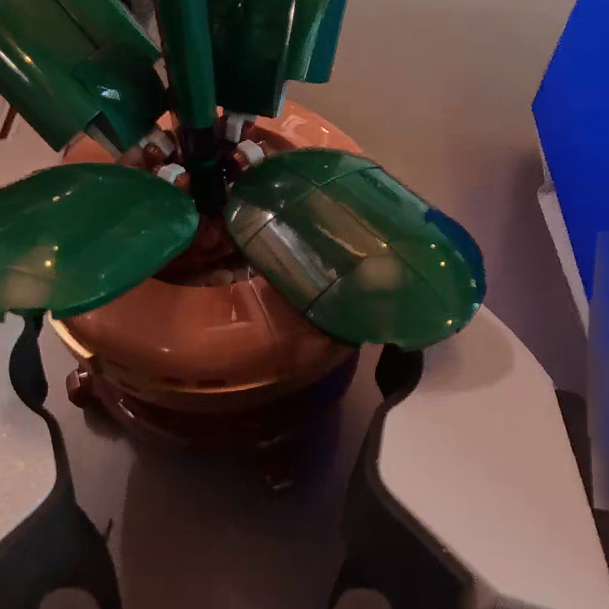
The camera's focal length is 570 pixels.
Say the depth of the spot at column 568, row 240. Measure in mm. 215 mm
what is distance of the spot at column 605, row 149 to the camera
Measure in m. 0.176 m
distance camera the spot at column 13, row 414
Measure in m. 0.076 m
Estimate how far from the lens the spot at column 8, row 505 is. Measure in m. 0.065 m
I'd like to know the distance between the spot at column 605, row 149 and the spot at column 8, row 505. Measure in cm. 17.8 cm
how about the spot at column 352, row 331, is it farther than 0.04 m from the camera Yes
